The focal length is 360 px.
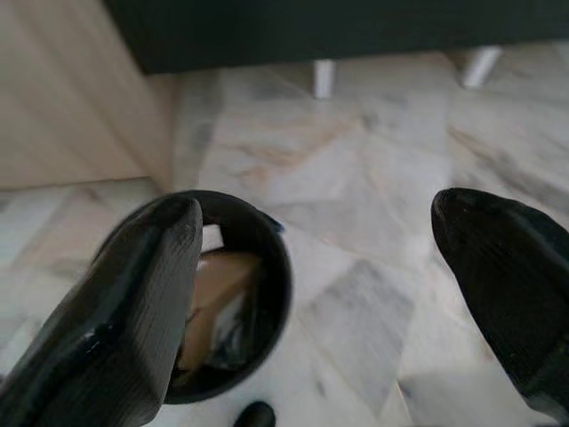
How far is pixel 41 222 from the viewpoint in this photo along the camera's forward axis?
0.88 meters

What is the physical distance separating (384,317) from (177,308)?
0.72 m

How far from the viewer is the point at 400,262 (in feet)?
2.56

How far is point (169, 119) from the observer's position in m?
0.89

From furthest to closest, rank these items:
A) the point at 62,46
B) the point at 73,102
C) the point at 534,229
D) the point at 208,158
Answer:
the point at 208,158 > the point at 73,102 > the point at 62,46 > the point at 534,229

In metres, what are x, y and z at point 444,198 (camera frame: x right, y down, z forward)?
(0.042, -0.002, 0.094)

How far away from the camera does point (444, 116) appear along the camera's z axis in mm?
914

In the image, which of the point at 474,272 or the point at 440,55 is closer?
the point at 474,272

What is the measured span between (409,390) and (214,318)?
1.348ft

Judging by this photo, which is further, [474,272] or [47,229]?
[47,229]

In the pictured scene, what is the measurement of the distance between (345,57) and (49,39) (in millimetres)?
526

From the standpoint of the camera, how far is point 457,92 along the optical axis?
3.078ft

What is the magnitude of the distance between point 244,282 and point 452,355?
0.44 m

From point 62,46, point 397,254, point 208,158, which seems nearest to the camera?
point 62,46

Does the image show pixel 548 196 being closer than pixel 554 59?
Yes

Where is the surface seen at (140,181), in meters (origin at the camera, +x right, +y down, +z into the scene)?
(-0.356, -0.060, 0.894)

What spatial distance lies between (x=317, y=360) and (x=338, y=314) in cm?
9.9

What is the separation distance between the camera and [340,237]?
2.663 feet

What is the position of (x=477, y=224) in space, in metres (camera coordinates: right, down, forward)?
(0.043, 0.004, 0.080)

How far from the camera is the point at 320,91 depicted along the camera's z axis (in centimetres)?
93.1

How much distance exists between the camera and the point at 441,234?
0.320 ft

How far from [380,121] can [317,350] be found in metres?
0.57

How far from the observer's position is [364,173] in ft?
2.85
